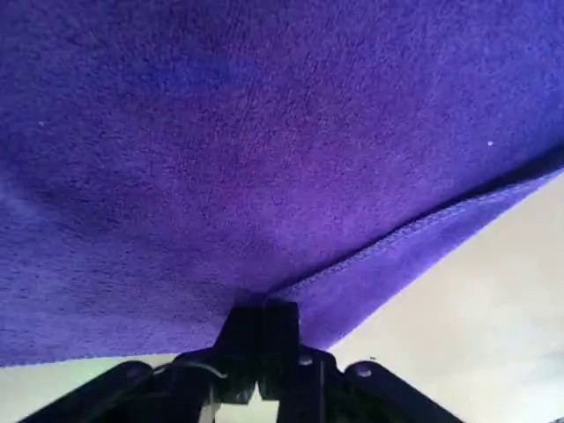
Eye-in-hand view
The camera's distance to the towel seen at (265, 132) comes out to 11 cm.
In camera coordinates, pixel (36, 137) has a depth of 9 cm.
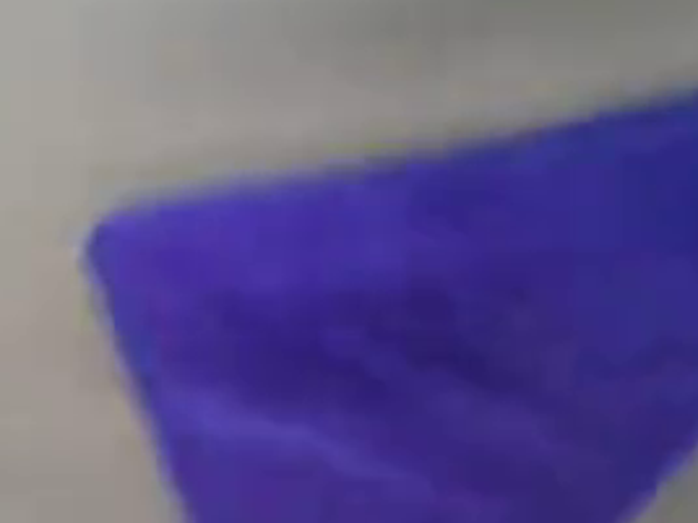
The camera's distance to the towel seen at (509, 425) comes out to 33 cm.
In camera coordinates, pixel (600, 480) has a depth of 34 cm.
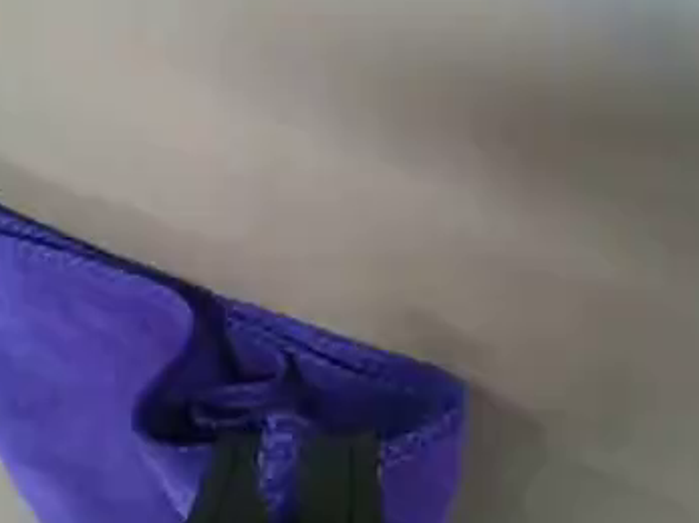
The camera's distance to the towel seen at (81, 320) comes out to 23 cm.
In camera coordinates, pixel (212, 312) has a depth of 22 cm.
